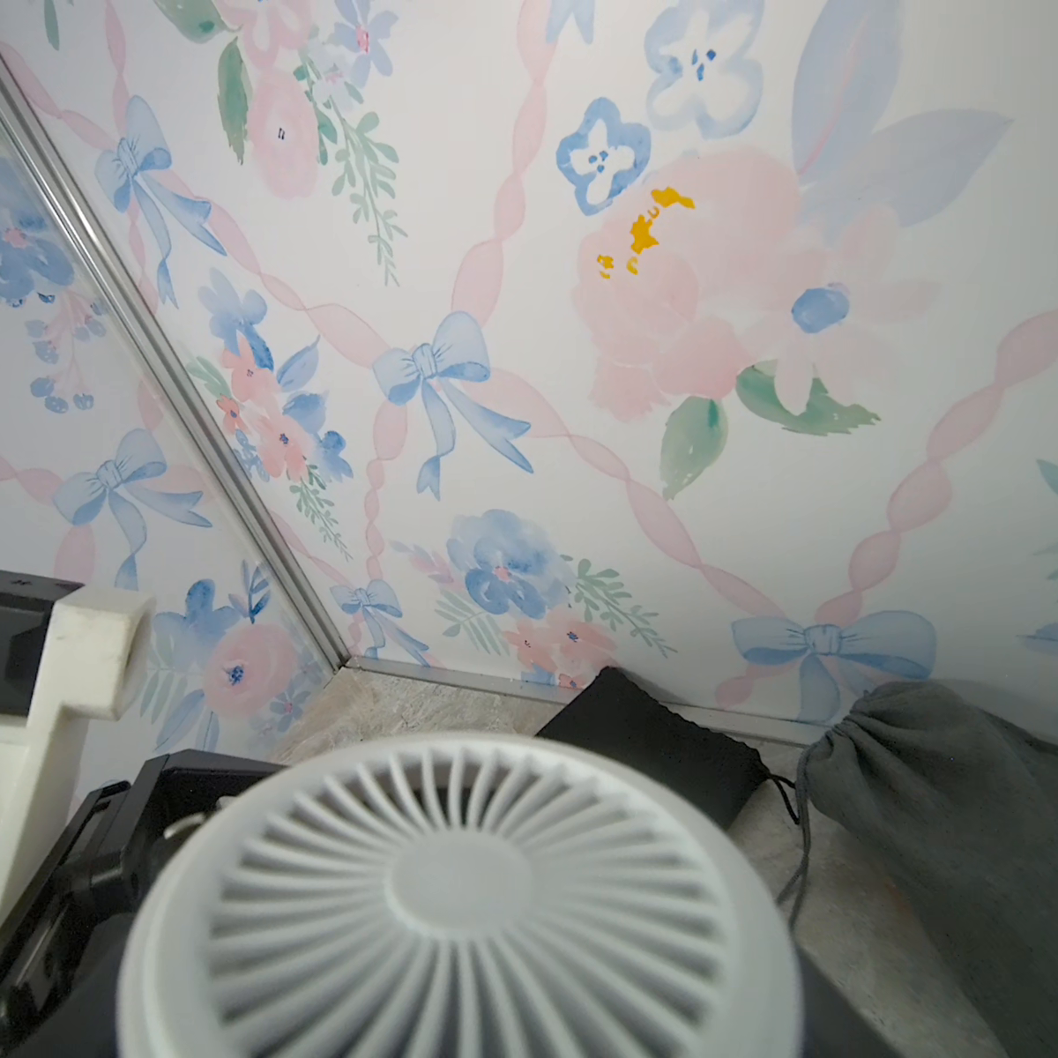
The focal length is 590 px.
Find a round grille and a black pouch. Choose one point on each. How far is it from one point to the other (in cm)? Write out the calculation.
Round grille: pixel (436, 894), depth: about 6.7 cm
Black pouch: pixel (613, 721), depth: about 59.8 cm
Offset in the image plane: about 20.7 cm
Depth offset = 59.8 - 6.7 = 53.1 cm
Straight-line distance = sqrt(offset in the image plane^2 + depth offset^2) = sqrt(20.7^2 + 53.1^2) = 57.0 cm
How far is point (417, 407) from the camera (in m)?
0.589
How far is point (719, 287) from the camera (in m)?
0.371
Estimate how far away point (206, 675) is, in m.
0.870
